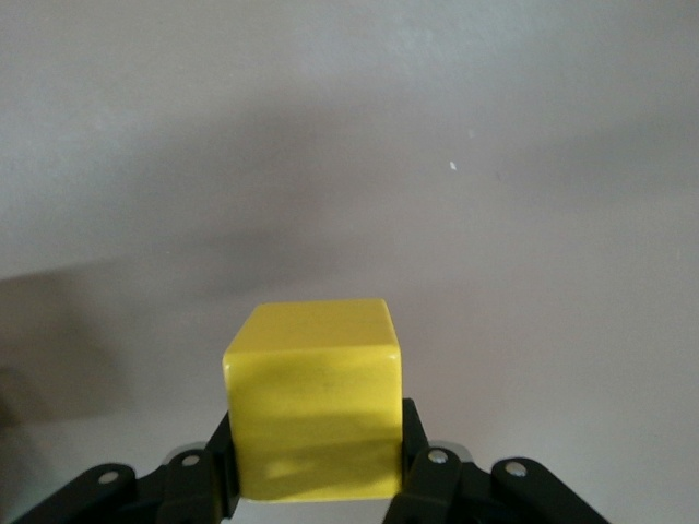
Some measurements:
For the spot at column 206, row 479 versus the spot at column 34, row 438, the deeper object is the spot at column 34, row 438.
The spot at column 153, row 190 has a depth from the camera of 364 mm.
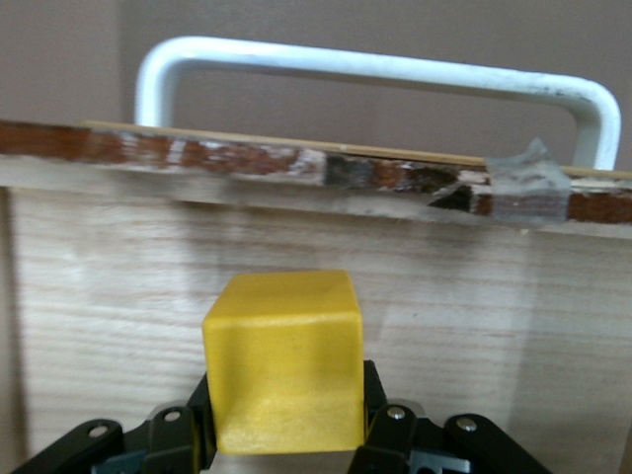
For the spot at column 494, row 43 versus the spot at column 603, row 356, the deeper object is the spot at column 494, row 43.
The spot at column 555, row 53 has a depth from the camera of 259 mm.
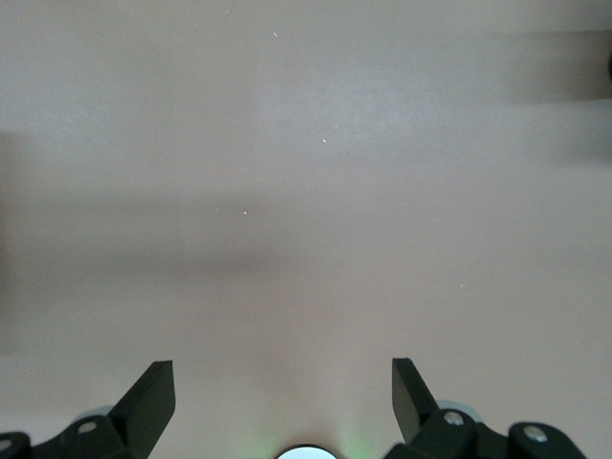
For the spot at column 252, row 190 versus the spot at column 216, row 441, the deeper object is the spot at column 216, row 441.
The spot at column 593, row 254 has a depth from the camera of 626 mm.
